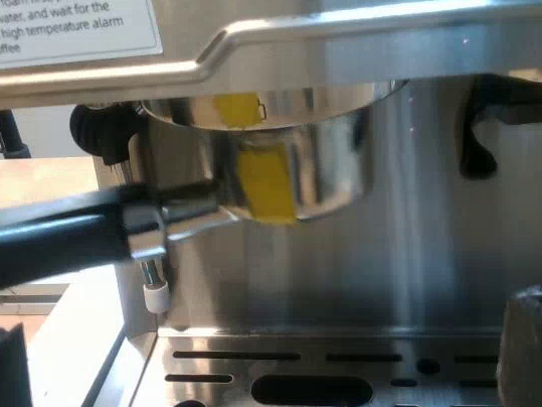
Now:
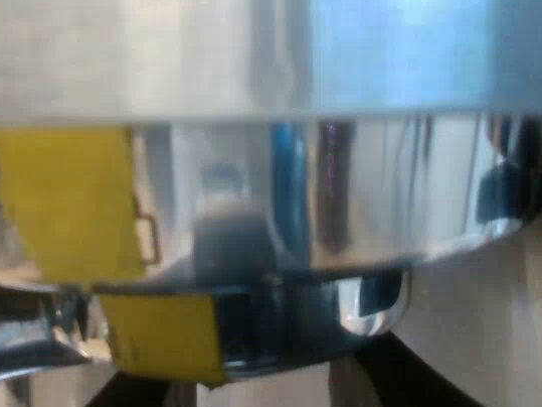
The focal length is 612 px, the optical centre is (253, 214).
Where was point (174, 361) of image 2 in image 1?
[266, 154]
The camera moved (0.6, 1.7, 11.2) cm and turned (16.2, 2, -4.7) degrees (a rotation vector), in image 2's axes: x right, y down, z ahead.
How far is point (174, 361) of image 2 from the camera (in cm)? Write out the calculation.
Match in image 1: (266, 154)
Lens distortion: small
Corrected for the turn = (266, 154) rotated by (-16.2, -2, 4.7) degrees = (242, 329)
Disparity in x = 242 - 174 = 68 px
Pixels from centre = 242 - 253 = -11 px
Depth = (focal length * move right - pixels from centre * move ahead) / disparity = (612 * 0.6 - (-11) * 11.2) / 68 = (367.2 - (-123.2)) / 68 = 490.4 / 68 = 7.2 cm
